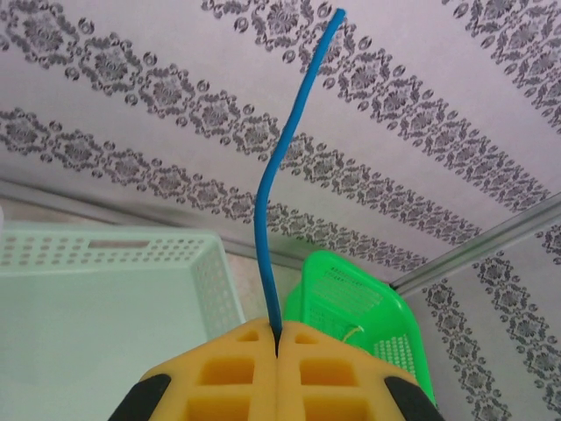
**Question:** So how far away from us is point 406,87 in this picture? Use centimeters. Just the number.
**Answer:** 42

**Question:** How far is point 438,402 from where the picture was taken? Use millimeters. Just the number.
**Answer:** 731

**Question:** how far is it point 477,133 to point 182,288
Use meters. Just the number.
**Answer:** 0.48

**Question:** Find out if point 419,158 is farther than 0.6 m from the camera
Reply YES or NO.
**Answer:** NO.

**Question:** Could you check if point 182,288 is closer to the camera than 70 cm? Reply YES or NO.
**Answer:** YES.

